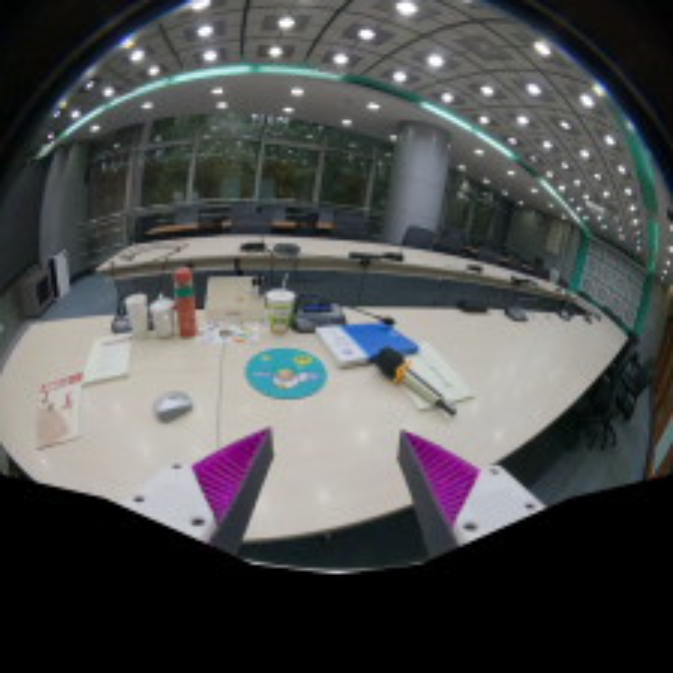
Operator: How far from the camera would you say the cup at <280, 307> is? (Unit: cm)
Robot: 79.6 cm.
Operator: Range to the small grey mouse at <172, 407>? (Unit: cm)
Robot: 47.3 cm.
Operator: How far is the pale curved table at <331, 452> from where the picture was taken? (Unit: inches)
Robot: 19.3 in.
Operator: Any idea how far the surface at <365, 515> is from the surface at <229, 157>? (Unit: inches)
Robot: 224.0 in.
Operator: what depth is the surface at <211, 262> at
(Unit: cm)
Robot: 172.2 cm.
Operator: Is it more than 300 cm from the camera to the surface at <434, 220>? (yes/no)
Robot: Yes.
